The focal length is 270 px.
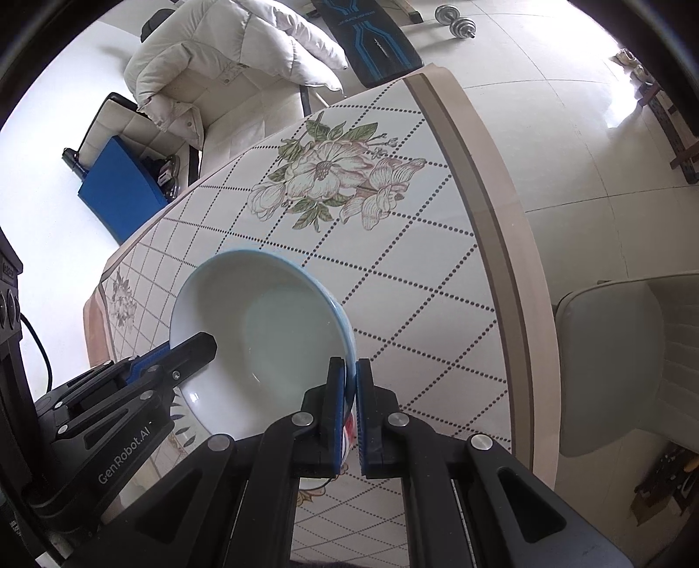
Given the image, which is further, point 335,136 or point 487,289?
point 335,136

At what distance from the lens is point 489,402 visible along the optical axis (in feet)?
0.696

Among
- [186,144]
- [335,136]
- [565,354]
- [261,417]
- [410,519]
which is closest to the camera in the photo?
[410,519]

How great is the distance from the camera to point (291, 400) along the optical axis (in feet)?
0.535

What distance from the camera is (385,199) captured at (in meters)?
0.238

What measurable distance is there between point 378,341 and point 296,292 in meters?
0.124

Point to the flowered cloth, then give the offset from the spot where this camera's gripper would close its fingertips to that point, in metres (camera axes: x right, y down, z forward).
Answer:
[332,184], offset (-0.016, -0.151, 0.127)

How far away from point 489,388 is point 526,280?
102 mm

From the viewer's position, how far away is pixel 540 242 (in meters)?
0.770

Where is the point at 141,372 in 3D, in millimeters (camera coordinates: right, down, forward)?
(-112, 41, 111)

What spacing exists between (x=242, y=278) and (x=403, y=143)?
199 mm

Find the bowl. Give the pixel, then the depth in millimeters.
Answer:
(262,332), 161 millimeters

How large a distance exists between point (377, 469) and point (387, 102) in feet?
0.998

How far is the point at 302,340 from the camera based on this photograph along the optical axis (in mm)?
156

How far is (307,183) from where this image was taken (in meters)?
0.266

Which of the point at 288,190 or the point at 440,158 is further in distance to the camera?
the point at 288,190

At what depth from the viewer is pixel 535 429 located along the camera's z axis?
0.193 meters

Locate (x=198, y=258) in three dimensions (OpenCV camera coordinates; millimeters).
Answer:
(-207, -54, 333)

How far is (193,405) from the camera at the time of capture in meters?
0.136
